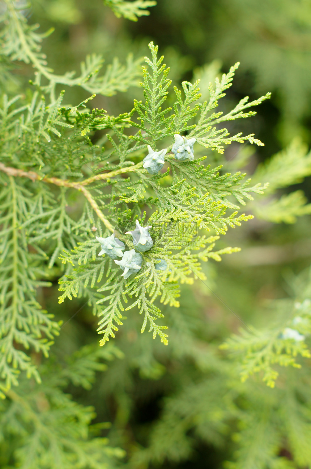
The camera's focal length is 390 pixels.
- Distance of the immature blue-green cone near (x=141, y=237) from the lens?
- 19.7 centimeters
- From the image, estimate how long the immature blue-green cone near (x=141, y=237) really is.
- 1.7 centimeters
